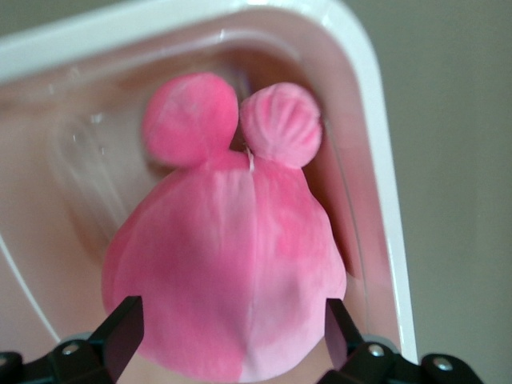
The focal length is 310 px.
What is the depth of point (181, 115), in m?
0.18
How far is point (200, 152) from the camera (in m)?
0.19
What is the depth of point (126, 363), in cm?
13.1
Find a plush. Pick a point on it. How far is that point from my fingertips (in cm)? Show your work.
Where the fingertips would meet: pixel (237, 305), depth ≈ 16.4 cm
Plush: pixel (228, 254), depth ≈ 17.5 cm
Forward = object depth − fingertip depth = 17.5 − 16.4 = 1.1 cm
Right of the fingertips ≈ -0.6 cm
Down from the fingertips ≈ -2.5 cm
Distance = √(forward² + right² + down²) = √(1.1² + (-0.6)² + (-2.5)²) = 2.8 cm
